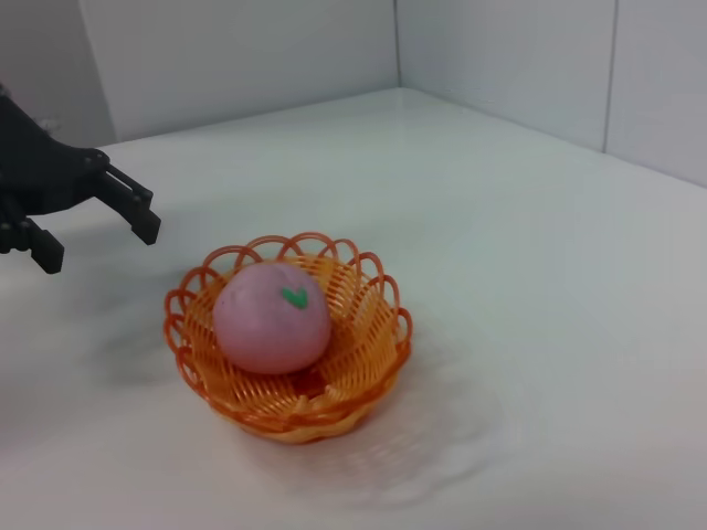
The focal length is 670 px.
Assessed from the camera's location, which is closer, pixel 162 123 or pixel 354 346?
pixel 354 346

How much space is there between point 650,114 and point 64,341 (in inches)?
19.37

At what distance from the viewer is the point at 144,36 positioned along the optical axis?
31.20 inches

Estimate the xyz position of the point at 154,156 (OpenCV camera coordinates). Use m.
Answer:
(-0.234, -0.125, 0.763)

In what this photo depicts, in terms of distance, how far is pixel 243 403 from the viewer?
0.343m

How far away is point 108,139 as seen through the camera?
32.75 inches

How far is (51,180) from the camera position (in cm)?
41.0

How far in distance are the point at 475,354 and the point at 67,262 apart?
13.34 inches

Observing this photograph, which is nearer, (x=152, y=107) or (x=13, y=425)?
(x=13, y=425)

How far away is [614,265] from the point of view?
0.449 meters

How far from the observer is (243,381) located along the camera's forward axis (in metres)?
0.358

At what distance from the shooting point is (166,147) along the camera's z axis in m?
0.790

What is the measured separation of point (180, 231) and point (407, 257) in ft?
0.669

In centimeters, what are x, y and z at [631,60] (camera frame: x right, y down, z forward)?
(23.1, -17.6, 57.6)

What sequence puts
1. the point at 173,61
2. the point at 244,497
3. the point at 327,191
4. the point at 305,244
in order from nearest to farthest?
1. the point at 244,497
2. the point at 305,244
3. the point at 327,191
4. the point at 173,61

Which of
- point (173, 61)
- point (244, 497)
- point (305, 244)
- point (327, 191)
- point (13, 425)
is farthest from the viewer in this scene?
point (173, 61)

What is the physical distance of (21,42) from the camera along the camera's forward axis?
2.485 feet

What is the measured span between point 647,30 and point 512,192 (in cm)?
16.8

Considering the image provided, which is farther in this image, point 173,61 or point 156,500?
point 173,61

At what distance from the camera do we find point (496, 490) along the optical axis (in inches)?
11.41

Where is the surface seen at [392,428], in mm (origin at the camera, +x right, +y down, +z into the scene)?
(16, 80, 329)

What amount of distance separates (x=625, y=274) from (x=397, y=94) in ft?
1.800

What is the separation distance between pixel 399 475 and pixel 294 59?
0.688 metres
